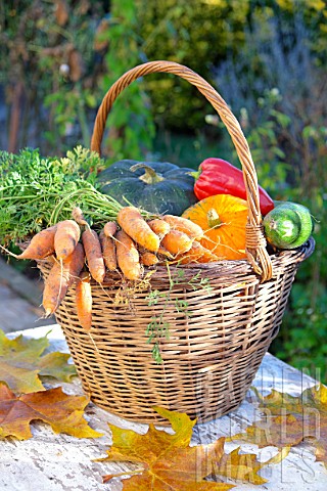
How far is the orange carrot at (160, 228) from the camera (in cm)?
110.0
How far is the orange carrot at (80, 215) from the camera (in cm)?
113.6
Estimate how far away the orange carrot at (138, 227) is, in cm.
107.1
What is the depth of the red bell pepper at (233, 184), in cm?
137.9
